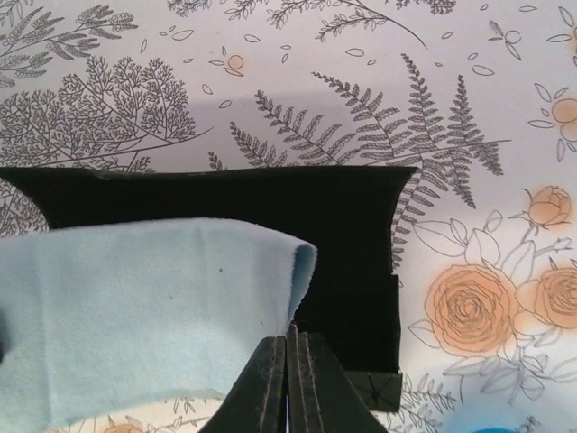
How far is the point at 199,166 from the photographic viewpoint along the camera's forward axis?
18.9cm

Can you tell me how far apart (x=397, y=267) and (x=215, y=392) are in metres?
0.094

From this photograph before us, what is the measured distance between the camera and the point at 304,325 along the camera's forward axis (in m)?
0.170

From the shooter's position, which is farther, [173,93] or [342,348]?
[173,93]

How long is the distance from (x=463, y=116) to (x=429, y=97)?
0.018m

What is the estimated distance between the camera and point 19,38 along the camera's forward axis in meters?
0.204

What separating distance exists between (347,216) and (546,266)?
9.0 cm

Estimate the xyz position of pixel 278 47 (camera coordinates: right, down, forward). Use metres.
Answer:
(-0.005, -0.083, 0.190)

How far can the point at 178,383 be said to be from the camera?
13.9 cm

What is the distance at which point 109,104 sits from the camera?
19.6 centimetres

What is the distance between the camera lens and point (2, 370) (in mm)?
118

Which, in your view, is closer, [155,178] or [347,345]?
[347,345]

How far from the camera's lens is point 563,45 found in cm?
17.7

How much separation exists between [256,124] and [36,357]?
0.129m

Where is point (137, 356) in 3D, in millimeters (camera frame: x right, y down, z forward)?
(-53, 49, 135)

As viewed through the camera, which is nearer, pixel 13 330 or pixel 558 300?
pixel 13 330

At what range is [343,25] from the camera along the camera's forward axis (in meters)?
0.188
